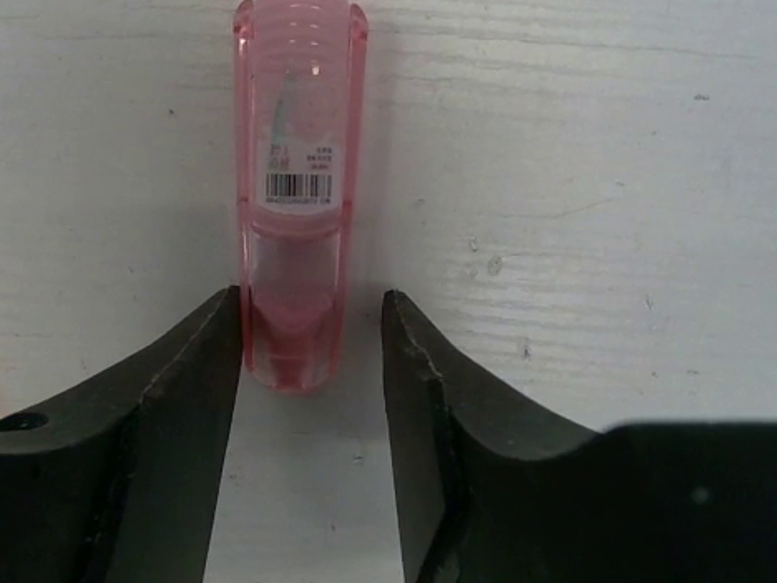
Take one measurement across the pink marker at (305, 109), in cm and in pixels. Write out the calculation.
Physical size ≈ 2.6 cm
Opposite edges: (236, 109), (361, 109)
Size in pixels = 361 − 236 = 125 px
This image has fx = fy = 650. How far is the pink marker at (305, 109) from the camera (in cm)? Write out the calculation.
Distance from the camera = focal length × physical size / size in pixels = 650 × 2.6 / 125 = 13.5 cm
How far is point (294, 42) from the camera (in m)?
0.13
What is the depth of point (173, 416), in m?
0.09
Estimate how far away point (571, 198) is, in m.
0.14
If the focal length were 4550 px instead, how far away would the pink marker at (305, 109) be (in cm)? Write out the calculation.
Distance from the camera = focal length × physical size / size in pixels = 4550 × 2.6 / 125 = 94.6 cm
